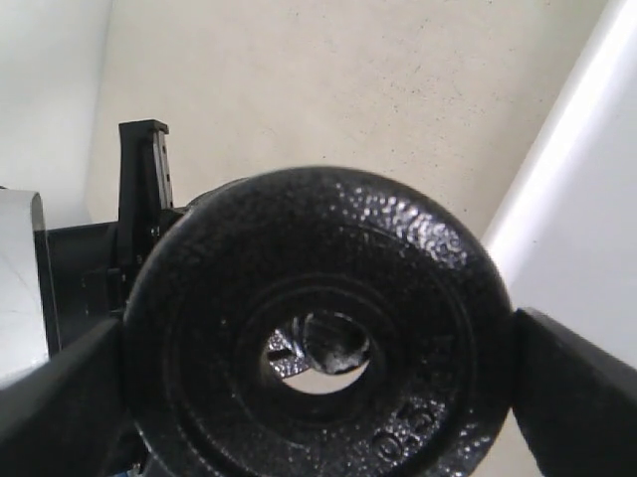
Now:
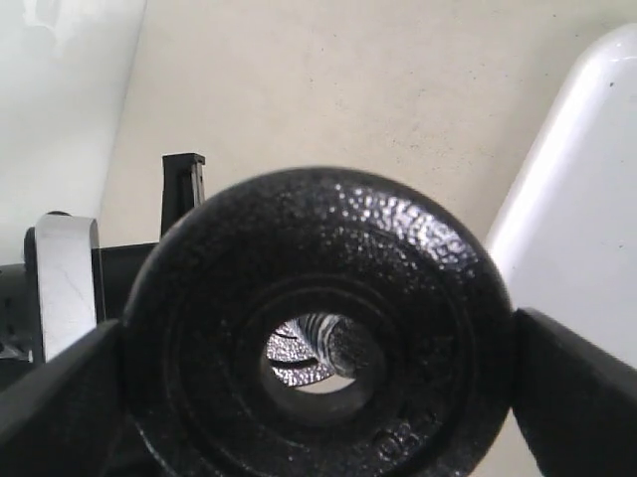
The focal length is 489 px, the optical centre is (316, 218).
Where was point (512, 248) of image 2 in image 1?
[530, 221]
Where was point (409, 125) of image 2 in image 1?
[410, 65]
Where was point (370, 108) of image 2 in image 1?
[364, 46]
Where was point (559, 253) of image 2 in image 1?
[594, 225]
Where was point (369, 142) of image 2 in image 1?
[363, 87]
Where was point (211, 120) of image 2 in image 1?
[191, 66]
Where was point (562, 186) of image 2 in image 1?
[601, 139]
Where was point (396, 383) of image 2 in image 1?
moved
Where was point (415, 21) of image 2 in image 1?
out of view
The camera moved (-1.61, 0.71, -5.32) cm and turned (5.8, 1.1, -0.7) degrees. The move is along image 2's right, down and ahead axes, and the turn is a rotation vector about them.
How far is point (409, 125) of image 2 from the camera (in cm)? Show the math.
In image 1: (410, 65)
Lens distortion: small
Without the rotation = (410, 65) rotated by (-5.8, -1.1, 0.7) degrees = (400, 119)
Parallax in x = 400 − 409 = -9 px, too small to triangulate
Depth by eye ≈ 36.0 cm
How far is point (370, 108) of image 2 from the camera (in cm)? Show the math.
In image 1: (364, 46)
Lens distortion: small
Without the rotation = (364, 46) rotated by (-5.8, -1.1, 0.7) degrees = (355, 101)
Parallax in x = 355 − 370 = -15 px
Pixels from centre = 355 − 316 = 39 px
Depth = (focal length × move right − pixels from centre × move ahead) ÷ parallax = (489 × (-1.61) − 39 × (-5.32)) ÷ (-15) = (-787.29 − (-207.48)) ÷ (-15) = -579.81 ÷ (-15) = 38.7 cm
